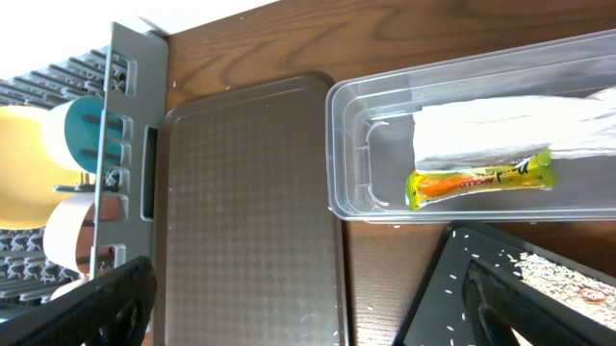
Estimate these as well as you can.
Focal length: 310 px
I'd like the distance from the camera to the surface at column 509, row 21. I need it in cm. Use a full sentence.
Relative to the camera, the surface at column 509, row 21 sits at a depth of 34.3 centimeters.
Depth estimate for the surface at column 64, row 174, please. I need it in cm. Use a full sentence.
The z-distance from the camera to the surface at column 64, row 174 is 49.1 centimeters.
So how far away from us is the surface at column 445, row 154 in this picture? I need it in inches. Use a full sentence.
The depth of the surface at column 445, row 154 is 12.9 inches.
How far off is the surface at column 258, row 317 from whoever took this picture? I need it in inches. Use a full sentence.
The range from the camera to the surface at column 258, row 317 is 15.9 inches.
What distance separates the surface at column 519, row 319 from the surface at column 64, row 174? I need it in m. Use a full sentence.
Measured in 3D, the distance from the surface at column 519, row 319 to the surface at column 64, row 174 is 0.603 meters.
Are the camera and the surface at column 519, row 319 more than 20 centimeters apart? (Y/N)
N
